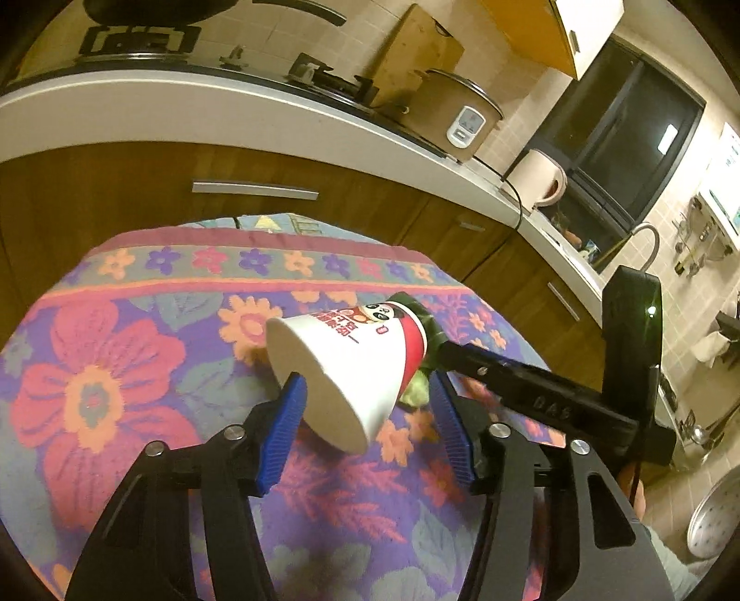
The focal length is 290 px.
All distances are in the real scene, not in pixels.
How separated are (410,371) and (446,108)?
75.3cm

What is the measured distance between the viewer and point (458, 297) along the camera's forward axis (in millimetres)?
335

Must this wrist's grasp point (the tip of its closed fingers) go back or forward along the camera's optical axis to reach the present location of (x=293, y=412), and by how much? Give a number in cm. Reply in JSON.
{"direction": "back", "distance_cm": 3.1}

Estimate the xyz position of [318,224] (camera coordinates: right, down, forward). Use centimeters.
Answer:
(-5.6, -8.9, 29.8)

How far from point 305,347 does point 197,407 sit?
0.231 ft

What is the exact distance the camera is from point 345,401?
0.117 meters

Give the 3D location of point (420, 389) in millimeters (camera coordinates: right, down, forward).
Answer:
(34, 57, 188)

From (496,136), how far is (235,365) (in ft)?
4.350

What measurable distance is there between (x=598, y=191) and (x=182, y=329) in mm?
1570

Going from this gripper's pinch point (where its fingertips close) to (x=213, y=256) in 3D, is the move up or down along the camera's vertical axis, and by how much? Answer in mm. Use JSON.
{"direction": "up", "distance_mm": 73}

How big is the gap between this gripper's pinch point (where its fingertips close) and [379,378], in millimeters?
5

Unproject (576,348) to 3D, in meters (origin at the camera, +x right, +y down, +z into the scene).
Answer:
(0.602, 0.122, 0.668)

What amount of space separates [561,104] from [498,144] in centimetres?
61.3

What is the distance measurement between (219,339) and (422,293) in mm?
210

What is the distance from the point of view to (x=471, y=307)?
33.6 cm

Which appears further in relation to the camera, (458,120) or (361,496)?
(458,120)

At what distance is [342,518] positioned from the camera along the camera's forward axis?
11.7cm

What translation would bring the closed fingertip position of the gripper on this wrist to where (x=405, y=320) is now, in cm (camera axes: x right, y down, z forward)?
(2.1, -2.6, 3.7)

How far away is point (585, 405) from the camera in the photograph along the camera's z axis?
0.105 meters

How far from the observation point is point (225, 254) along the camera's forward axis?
0.202 metres

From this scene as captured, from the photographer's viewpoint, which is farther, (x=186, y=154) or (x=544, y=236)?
(x=544, y=236)

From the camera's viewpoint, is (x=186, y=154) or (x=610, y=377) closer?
(x=610, y=377)

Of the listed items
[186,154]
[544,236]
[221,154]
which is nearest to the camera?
[186,154]

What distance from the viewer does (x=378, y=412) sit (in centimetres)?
12.9

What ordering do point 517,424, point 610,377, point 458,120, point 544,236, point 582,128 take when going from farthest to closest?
point 582,128
point 544,236
point 458,120
point 517,424
point 610,377

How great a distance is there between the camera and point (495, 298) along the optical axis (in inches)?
33.12

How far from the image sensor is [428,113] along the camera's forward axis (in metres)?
0.644
